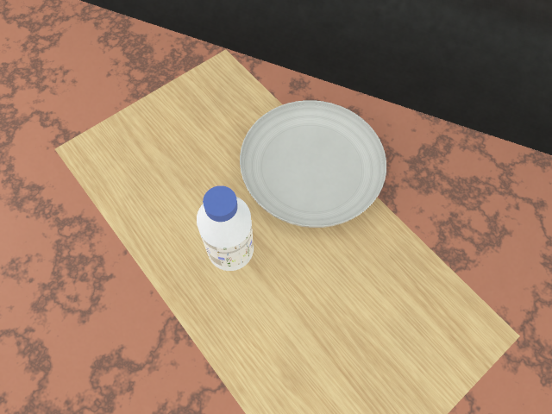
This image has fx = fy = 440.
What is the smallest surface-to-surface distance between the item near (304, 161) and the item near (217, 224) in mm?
~30 millimetres.

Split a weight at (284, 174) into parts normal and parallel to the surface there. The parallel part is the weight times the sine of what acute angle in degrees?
~0 deg.

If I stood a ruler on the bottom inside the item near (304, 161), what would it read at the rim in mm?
~18 millimetres.

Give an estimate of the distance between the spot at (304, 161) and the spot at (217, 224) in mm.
~191 millimetres.

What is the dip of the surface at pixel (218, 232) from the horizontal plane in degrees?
~62 deg.

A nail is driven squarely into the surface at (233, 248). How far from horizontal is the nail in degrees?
~0 deg.

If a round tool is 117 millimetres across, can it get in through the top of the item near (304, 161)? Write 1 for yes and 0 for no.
1

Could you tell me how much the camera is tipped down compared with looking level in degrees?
~65 deg.

